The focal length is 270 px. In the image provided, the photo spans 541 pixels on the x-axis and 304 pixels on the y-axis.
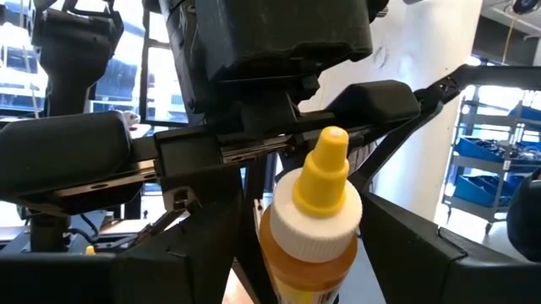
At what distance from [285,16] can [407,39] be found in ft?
10.746

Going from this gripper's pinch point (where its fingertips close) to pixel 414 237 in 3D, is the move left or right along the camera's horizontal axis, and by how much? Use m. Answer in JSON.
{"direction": "right", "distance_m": 0.026}

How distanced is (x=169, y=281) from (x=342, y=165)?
51 millimetres

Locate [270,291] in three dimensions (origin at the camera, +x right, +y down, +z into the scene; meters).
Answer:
(-0.001, 0.058, 0.114)

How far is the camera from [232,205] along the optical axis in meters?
0.091

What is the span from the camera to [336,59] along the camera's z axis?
0.325ft

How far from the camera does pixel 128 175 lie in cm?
10.8

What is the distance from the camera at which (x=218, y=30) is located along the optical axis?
0.091 metres

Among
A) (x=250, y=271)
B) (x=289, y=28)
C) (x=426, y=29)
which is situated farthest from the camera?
(x=426, y=29)

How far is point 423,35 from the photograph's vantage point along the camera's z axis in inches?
106.87

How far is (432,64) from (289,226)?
3.168 m

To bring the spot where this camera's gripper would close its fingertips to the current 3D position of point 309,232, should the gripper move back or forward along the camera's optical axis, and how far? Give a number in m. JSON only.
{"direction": "back", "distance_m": 0.032}

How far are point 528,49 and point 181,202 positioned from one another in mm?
6156

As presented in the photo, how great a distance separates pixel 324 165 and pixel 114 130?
0.073m

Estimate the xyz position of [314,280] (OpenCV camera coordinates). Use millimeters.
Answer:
(13, 39, 85)

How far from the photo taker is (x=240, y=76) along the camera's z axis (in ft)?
0.336

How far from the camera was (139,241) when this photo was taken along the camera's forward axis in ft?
1.668

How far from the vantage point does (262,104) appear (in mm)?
125

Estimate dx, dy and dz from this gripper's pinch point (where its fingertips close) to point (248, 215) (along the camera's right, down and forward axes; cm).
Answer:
(-2.0, 0.6, 0.4)

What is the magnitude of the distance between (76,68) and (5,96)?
2.848 metres

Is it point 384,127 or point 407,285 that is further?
point 384,127

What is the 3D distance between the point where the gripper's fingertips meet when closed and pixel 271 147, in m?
0.039

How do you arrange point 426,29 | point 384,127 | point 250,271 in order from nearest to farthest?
point 250,271, point 384,127, point 426,29

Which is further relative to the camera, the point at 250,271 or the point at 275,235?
the point at 250,271

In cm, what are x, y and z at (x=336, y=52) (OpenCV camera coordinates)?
(2.1, -3.5, 9.3)

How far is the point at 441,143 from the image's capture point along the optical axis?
2940 mm

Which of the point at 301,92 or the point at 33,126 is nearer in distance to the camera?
the point at 33,126
